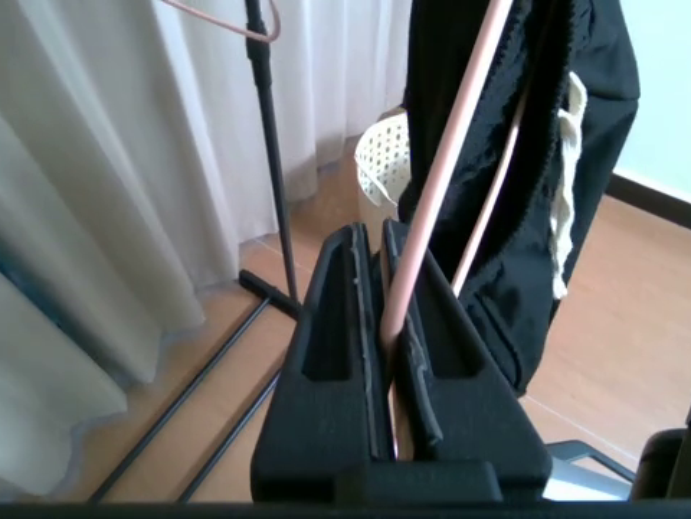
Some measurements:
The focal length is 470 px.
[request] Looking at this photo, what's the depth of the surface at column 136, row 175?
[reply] It's roughly 879 mm from the lens.
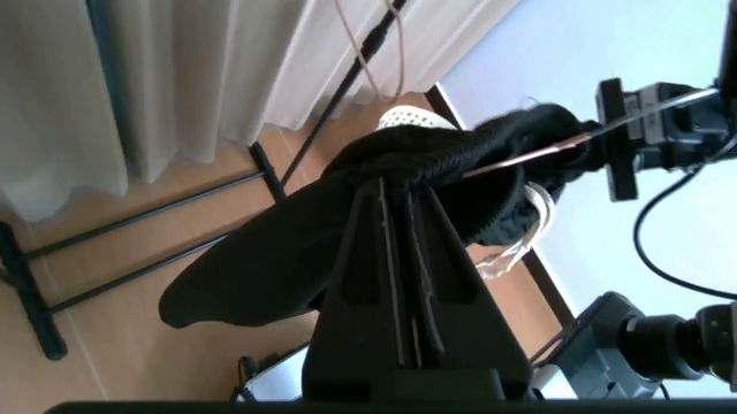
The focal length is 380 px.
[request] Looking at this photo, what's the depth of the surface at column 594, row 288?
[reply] It's roughly 1578 mm from the lens.
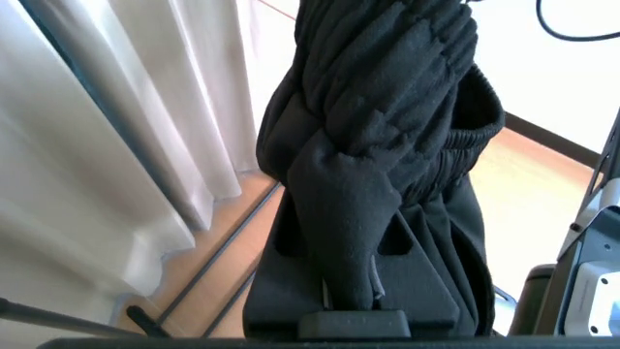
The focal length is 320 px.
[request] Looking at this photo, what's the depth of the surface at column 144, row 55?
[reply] It's roughly 649 mm from the lens.
